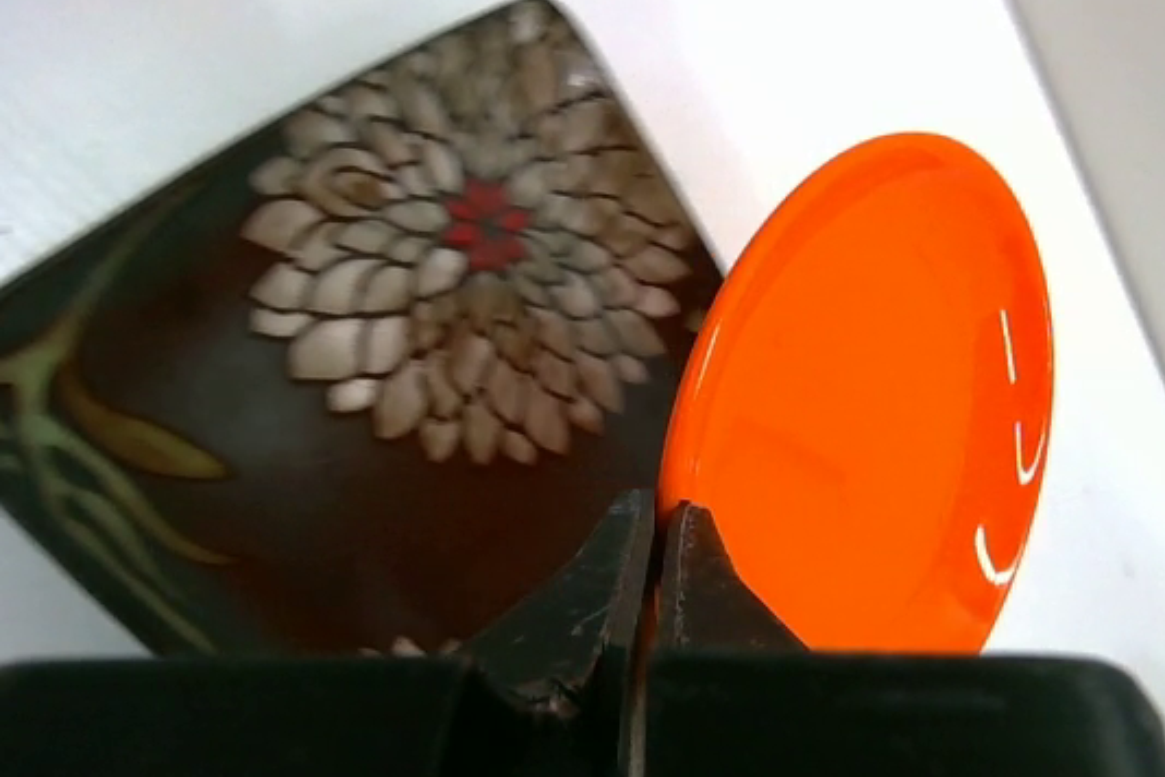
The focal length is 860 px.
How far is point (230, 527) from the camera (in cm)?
20.3
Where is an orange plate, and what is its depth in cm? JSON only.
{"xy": [865, 409], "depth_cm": 19.2}
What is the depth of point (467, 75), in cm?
23.9
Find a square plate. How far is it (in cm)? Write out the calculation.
Position in the image: (332, 393)
Edges: (62, 563), (675, 197)
Apparent size = √((675 − 62)² + (563 − 197)²) = 714 px
Physical size ≈ 19.3 cm
Distance = focal length × physical size / apparent size = 860 × 19.3 / 714 = 23.2 cm
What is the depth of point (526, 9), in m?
0.245
